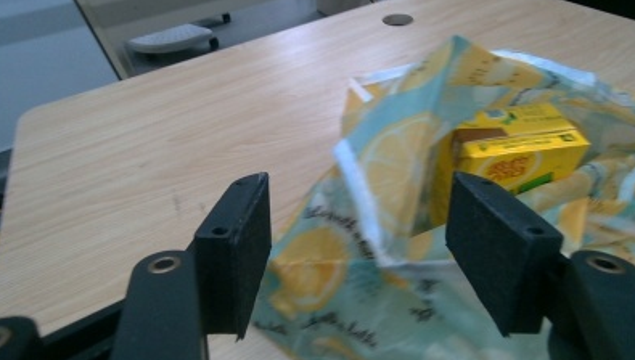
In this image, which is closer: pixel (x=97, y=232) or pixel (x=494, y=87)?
Pixel (x=494, y=87).

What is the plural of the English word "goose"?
Geese

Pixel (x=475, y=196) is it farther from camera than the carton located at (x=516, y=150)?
Nope.

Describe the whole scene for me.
A crinkled bag printed with citrus slices lies open on a light wooden table, with a yellow box inside it. Two dark gripper fingers reach in from the bottom of the view. Past the edge of the table, part of the floor and what looks like a wheeled chair base can be seen.

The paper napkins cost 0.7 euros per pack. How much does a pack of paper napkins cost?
0.7 euros

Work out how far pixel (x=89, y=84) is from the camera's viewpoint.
126.4 centimeters.

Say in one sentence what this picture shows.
A dark two-fingered gripper is positioned over an open, fruit-patterned bag holding a yellow box on a wooden table.

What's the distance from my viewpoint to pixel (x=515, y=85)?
20.7 centimeters.

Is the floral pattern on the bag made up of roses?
No, it shows citrus fruit slices.

